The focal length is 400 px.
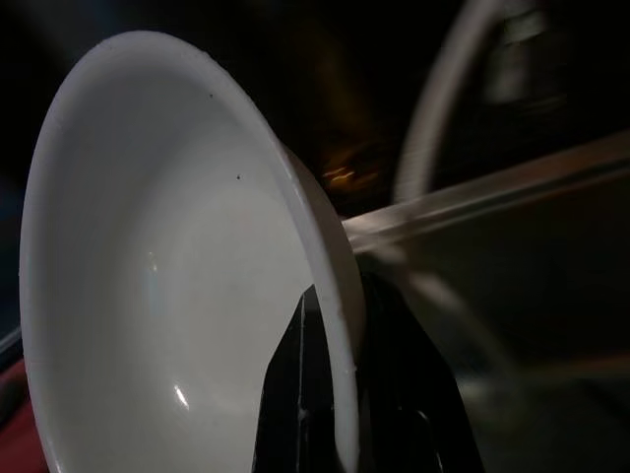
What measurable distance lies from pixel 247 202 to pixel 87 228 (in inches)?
2.86

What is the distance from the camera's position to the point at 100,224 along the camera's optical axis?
15.3 cm

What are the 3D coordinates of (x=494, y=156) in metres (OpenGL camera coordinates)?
(0.138, 0.055, -0.304)

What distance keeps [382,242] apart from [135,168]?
0.219m

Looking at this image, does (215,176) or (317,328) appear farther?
(215,176)

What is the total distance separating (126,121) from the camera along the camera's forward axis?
124 millimetres

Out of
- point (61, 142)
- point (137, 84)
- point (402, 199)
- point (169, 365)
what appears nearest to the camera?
point (137, 84)

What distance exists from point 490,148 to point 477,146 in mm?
11

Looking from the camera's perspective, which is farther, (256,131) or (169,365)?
(169,365)

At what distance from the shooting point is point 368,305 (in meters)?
0.078

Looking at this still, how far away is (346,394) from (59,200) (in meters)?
0.132

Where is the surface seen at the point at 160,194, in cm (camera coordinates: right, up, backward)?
(-5.8, 1.2, -14.7)

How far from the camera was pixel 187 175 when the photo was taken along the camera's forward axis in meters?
0.138

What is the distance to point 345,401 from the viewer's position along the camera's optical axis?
66 mm

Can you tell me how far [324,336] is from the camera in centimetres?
7.4

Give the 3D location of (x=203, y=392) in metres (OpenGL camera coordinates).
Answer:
(-0.044, -0.064, -0.154)

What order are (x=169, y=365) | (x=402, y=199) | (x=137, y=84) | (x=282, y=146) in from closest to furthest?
1. (x=282, y=146)
2. (x=137, y=84)
3. (x=169, y=365)
4. (x=402, y=199)

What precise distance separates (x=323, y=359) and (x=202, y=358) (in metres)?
0.099

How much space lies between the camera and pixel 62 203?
0.146m

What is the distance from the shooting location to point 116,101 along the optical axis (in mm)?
116

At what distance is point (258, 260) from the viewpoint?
0.129m

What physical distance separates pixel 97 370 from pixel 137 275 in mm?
42

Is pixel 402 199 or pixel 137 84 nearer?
pixel 137 84
